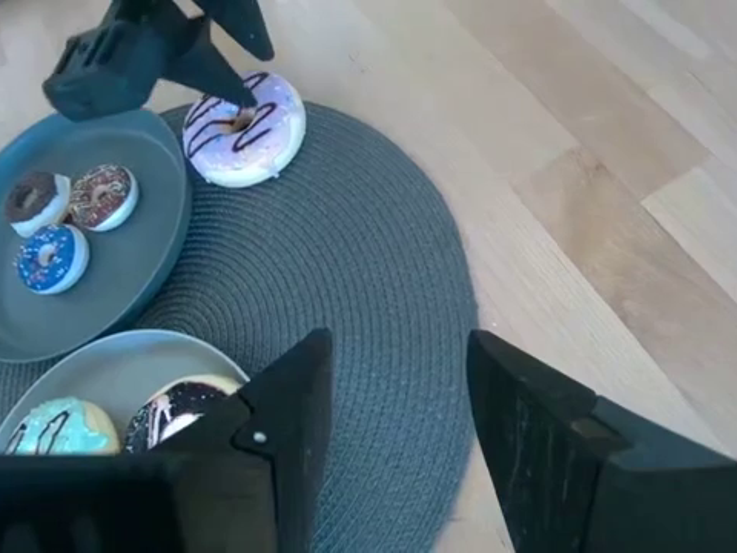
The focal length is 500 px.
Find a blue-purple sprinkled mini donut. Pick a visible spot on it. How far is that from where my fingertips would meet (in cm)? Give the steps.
Where the fingertips would meet: pixel (409, 362), depth ≈ 10.9 cm
Blue-purple sprinkled mini donut: pixel (51, 260), depth ≈ 33.0 cm
Ahead = object depth − fingertip depth = 33.0 − 10.9 = 22.1 cm
Right of the fingertips ≈ -21.7 cm
Down from the fingertips ≈ -3.0 cm
Distance = √(ahead² + right² + down²) = √(22.1² + (-21.7)² + (-3.0)²) = 31.1 cm
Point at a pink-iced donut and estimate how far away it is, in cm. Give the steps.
Position in the image: (240, 151)
Opposite edges: (191, 159), (303, 105)
Size in pixels = √((303 − 191)² + (159 − 105)²) = 124 px
Actual size ≈ 7.9 cm
Depth = focal length × actual size / size in pixels = 500 × 7.9 / 124 = 31.9 cm
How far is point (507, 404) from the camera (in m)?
0.09
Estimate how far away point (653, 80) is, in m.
0.29
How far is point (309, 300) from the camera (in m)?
0.29
